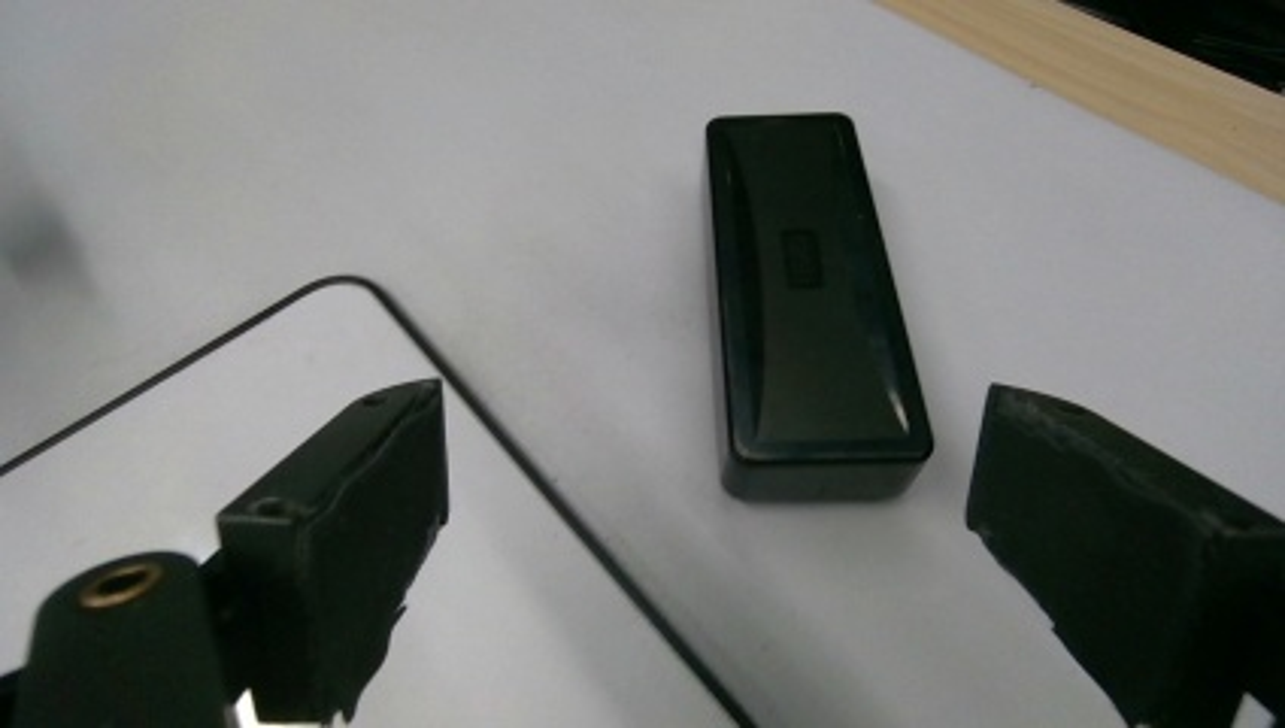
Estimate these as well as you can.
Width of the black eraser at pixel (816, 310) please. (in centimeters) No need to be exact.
5 centimeters
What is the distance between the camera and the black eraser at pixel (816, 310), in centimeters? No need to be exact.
18 centimeters
